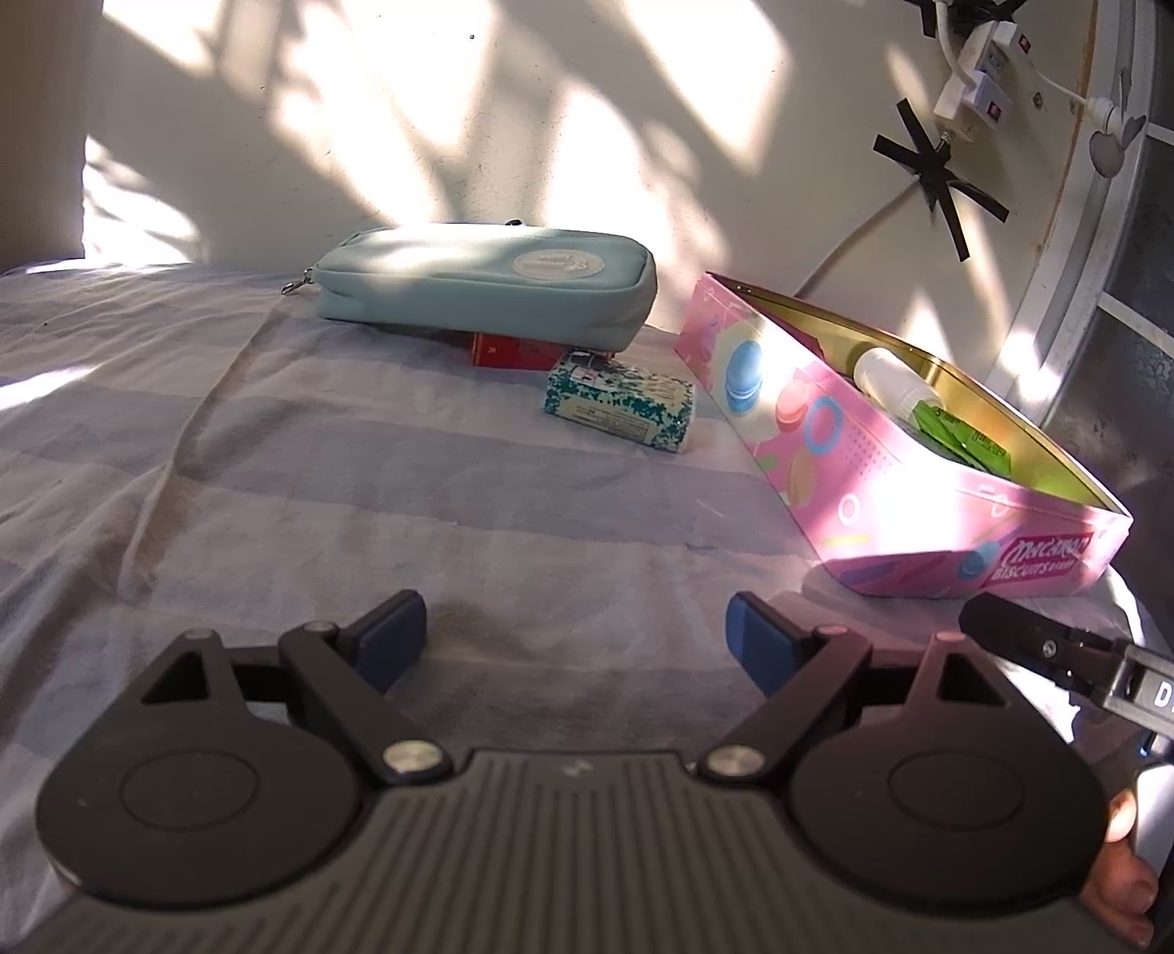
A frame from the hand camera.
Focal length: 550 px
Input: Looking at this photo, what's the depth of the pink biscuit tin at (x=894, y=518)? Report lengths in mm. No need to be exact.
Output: I'd say 197mm.
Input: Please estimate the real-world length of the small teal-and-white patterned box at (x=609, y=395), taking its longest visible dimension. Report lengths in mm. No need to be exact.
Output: Probably 75mm.
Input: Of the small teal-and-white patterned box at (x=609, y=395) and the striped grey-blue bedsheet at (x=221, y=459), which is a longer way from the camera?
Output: The small teal-and-white patterned box is the farther one.
